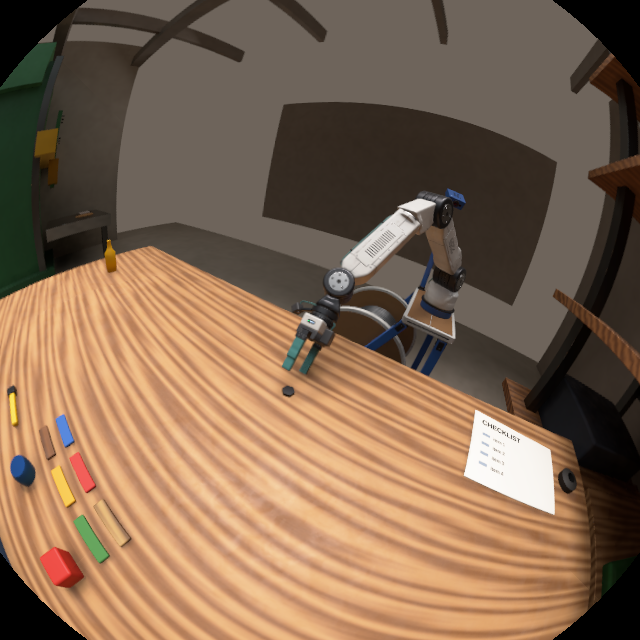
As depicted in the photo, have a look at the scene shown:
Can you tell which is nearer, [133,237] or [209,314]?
[209,314]

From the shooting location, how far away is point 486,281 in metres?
5.545

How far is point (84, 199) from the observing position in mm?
2615

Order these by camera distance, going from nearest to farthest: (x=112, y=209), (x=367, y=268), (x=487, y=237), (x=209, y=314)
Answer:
(x=367, y=268), (x=209, y=314), (x=112, y=209), (x=487, y=237)

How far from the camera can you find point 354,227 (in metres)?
6.930

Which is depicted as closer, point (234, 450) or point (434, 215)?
point (234, 450)

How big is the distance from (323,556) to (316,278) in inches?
133.59

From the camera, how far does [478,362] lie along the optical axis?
2.336 metres

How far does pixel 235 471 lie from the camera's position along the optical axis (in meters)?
0.351

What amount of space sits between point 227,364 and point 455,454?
2.046 ft

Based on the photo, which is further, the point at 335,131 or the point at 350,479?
the point at 335,131

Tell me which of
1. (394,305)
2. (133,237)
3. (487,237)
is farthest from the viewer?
(487,237)

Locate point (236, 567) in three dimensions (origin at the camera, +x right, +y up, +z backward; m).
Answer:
(-0.124, -0.368, -0.200)

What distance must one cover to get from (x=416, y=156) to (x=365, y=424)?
7196mm

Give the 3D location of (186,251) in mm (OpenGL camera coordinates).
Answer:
(-2323, 1192, -3586)

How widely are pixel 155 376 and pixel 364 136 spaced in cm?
780.6

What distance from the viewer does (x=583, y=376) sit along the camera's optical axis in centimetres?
140.5

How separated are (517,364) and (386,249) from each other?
130.19 inches

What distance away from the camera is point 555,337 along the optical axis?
2.244 metres

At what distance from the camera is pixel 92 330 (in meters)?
0.528

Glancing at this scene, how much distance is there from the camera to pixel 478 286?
571.8 centimetres

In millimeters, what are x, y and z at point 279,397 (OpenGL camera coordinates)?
(-95, -181, -532)

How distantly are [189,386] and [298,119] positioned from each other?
9.110 m
